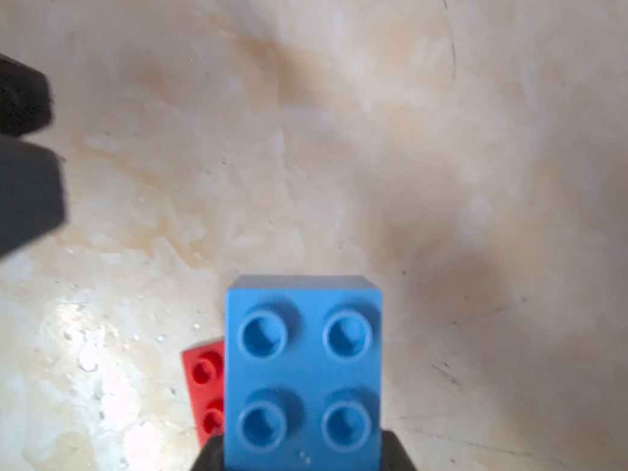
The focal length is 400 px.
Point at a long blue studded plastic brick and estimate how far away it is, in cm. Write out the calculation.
Location: (303, 326)
Opposite edges: (225, 439), (380, 440)
Size in the image = √((380 − 225)² + (440 − 439)²) = 155 px
True size ≈ 3.2 cm
Distance from the camera = focal length × true size ÷ size in the image = 400 × 3.2 ÷ 155 = 8.3 cm
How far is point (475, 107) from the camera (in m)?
0.192
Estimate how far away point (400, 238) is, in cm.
18.7
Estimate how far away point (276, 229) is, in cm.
18.7
